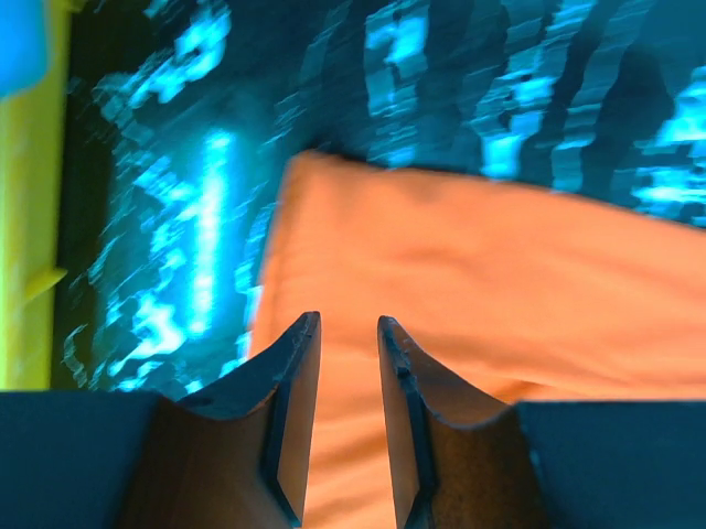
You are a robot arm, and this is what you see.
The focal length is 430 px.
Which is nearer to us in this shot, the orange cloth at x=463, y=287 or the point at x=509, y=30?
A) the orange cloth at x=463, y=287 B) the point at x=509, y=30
B)
